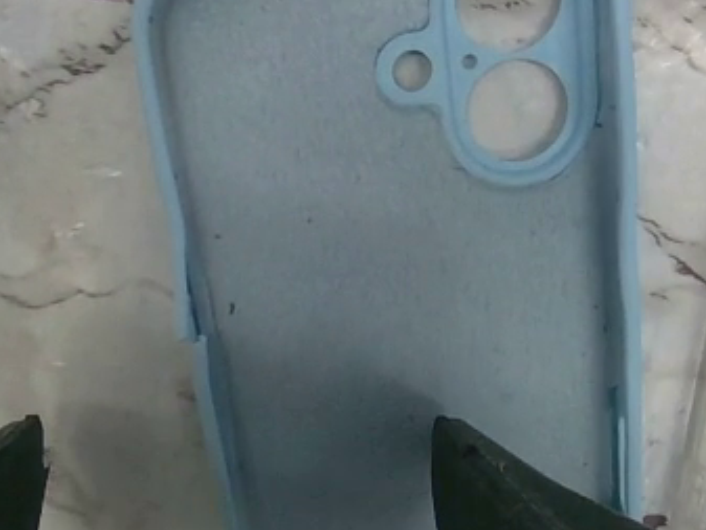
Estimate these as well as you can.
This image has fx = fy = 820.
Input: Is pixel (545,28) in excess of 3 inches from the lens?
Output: yes
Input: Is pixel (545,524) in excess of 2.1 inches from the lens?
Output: yes
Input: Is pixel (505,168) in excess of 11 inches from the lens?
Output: no
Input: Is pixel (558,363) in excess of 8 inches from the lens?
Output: no
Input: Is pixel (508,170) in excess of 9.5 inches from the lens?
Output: no
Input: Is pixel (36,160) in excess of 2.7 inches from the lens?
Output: yes
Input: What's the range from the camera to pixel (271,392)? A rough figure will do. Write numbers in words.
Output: six inches
